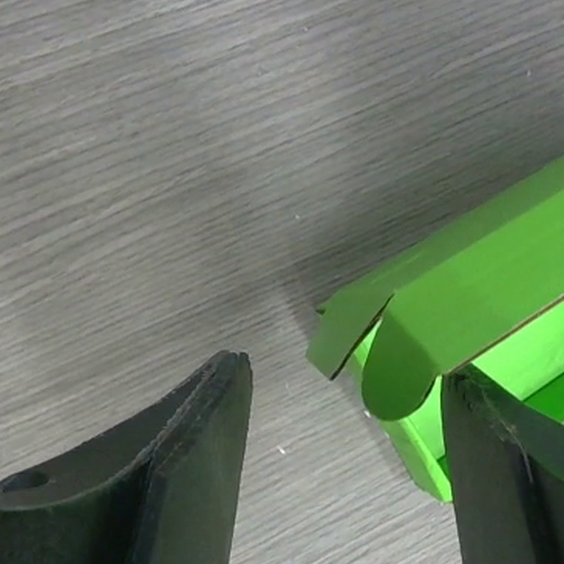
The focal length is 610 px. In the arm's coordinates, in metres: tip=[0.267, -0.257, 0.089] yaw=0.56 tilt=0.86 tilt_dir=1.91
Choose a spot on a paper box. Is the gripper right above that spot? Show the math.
Paper box: pixel (561, 288)
Going straight down, the gripper lands at: (344, 369)
Error right in the image ≈ 0.029 m
Error up in the image ≈ 0.022 m
Image right, in the arm's axes = (cos(yaw), sin(yaw)) = (cos(0.56), sin(0.56)) = (0.847, 0.531)
Image up, in the arm's axes = (-sin(yaw), cos(yaw)) = (-0.531, 0.847)
Move = error right * image right + error up * image up = 0.029 * (0.847, 0.531) + 0.022 * (-0.531, 0.847) = (0.013, 0.034) m
Goal = tip + move = (0.267, -0.257) + (0.013, 0.034) = (0.280, -0.223) m
Distance to move = sqrt(0.013^2 + 0.034^2) = 0.036 m
Lined up (within 0.02 m)? 0.036 >= 0.02, so no
